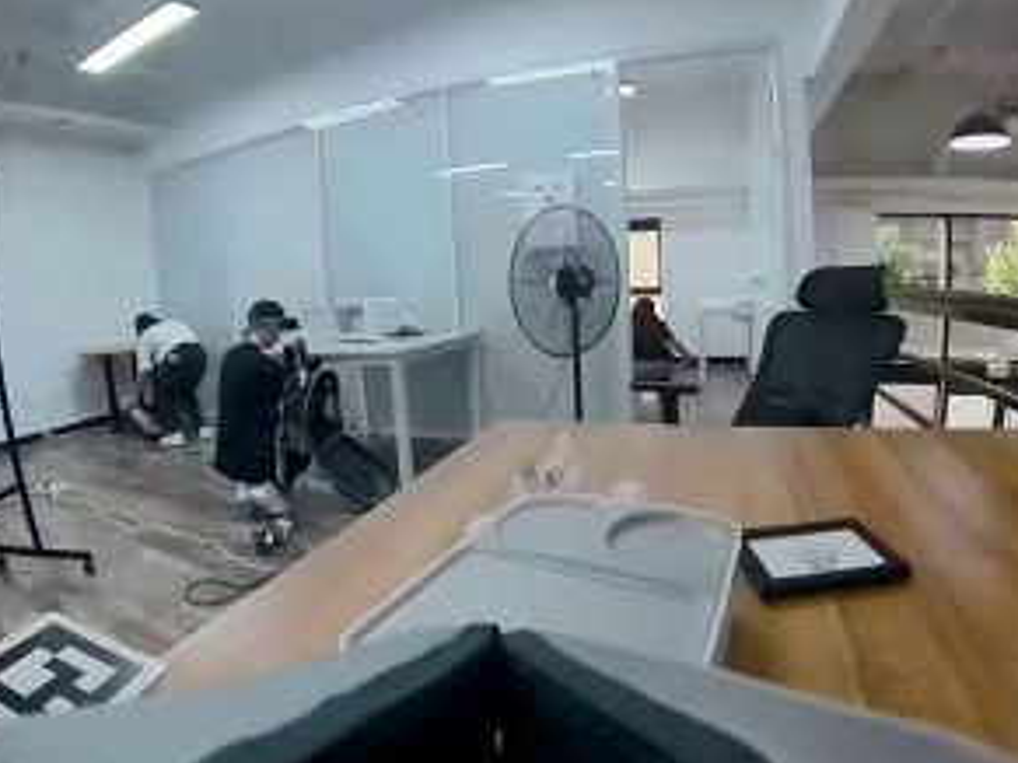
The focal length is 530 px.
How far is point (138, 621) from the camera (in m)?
1.593
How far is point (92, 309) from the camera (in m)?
4.145
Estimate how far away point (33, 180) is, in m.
3.590
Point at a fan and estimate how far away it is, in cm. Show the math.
Position in the image: (561, 260)
Edge pixels: (511, 291), (611, 323)
Size in the image = sqrt((611 - 511)^2 + (323 - 291)^2) = 105 px
Actual size: about 57.9 cm
Depth = focal length * actual size / size in the image = 530 * 57.9 / 105 = 292.3 cm
